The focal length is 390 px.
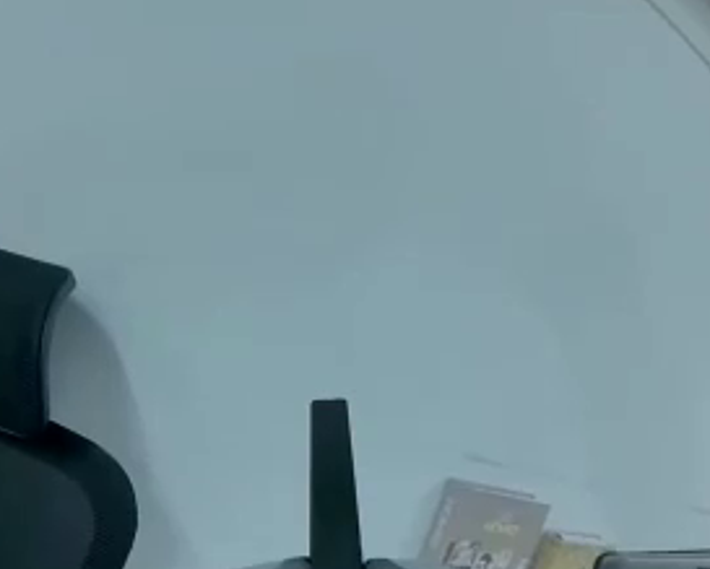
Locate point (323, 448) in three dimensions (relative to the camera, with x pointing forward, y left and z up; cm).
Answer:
(12.8, 1.1, -5.7)

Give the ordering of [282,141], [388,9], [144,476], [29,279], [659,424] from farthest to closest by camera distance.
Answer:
[659,424]
[388,9]
[282,141]
[144,476]
[29,279]

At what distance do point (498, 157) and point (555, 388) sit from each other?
35.5 centimetres

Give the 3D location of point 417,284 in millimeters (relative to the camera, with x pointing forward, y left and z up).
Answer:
(506, -80, 1)

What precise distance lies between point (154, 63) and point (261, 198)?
0.742 ft

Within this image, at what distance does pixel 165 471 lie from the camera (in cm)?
39.6

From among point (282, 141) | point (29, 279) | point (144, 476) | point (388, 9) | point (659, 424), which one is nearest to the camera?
point (29, 279)

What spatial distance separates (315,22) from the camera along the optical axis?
0.503 m

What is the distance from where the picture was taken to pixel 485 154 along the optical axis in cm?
55.3

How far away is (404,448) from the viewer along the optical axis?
480 millimetres

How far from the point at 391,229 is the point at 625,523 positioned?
70.8cm

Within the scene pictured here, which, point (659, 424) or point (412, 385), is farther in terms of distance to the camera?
point (659, 424)

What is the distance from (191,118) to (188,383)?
0.317 meters

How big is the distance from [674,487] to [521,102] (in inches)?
32.03

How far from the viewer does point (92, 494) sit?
271mm

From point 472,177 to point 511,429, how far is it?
1.195ft

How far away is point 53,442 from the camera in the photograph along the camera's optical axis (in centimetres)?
28.1

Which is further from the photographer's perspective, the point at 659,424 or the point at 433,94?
the point at 659,424

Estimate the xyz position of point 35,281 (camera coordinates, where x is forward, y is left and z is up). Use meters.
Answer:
(0.308, 0.299, 0.014)

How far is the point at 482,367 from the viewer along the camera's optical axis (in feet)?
1.711

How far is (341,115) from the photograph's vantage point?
0.499 m

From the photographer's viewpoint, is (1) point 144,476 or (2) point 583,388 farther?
(2) point 583,388

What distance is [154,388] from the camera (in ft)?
1.328
